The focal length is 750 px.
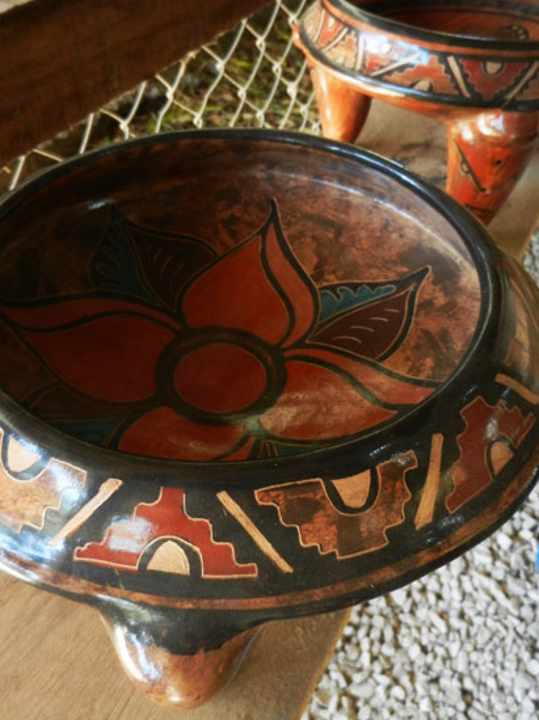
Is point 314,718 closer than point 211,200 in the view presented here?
No

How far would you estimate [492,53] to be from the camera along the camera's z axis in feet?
2.28

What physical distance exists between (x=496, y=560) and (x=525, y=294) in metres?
0.58

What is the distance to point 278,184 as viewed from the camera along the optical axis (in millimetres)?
583

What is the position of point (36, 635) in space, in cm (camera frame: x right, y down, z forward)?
(-19, 22, 60)

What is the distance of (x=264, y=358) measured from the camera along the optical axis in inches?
21.5

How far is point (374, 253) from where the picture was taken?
1.86 feet

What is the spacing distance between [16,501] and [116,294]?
9.6 inches

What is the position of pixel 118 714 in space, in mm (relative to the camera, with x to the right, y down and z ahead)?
(-111, 260, 563)

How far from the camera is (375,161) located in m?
0.53

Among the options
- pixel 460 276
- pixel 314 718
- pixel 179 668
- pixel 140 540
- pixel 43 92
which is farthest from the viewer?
pixel 314 718

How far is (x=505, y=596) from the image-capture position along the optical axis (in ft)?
3.01

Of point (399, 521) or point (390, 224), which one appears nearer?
point (399, 521)

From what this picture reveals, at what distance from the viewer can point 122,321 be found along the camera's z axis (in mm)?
553

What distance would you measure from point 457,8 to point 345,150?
0.58m

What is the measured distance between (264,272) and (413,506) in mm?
288

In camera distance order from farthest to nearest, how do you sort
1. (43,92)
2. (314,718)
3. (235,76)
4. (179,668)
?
(235,76) → (314,718) → (43,92) → (179,668)

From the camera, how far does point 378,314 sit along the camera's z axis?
1.82 ft

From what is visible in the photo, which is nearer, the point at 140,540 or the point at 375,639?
the point at 140,540

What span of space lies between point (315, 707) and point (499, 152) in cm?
62

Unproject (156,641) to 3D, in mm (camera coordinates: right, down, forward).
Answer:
(-59, 148, 399)

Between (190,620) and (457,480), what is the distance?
0.46 ft

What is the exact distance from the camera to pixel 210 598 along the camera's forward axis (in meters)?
0.34
